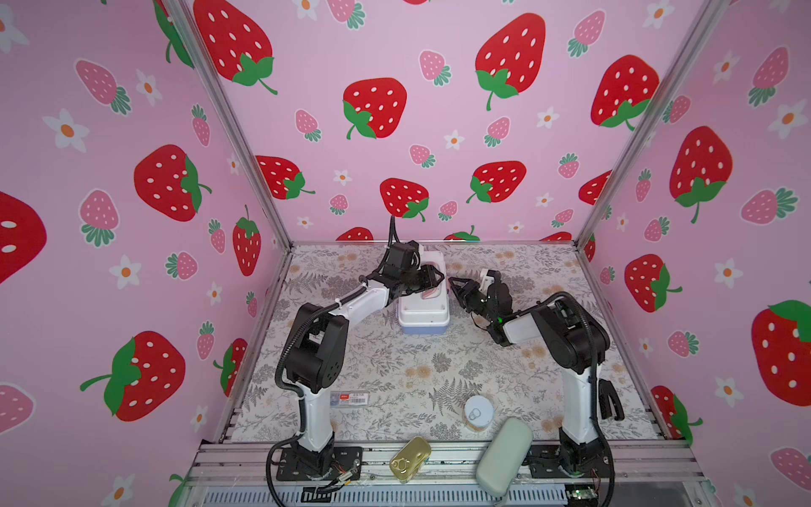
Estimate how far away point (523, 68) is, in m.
0.81
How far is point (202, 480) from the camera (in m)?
0.74
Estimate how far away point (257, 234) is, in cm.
105.8
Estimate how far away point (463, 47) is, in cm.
77.5
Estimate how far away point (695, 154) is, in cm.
77.5
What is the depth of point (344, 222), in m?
1.19
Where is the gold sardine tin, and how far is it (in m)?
(409, 459), 0.722 m
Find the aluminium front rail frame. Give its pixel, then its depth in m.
(225, 473), 0.751 m
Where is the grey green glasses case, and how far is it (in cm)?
(502, 461), 73.0 cm
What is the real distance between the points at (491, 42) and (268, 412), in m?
1.12
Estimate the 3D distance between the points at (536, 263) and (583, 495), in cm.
72.7
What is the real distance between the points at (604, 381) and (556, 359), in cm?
38.9
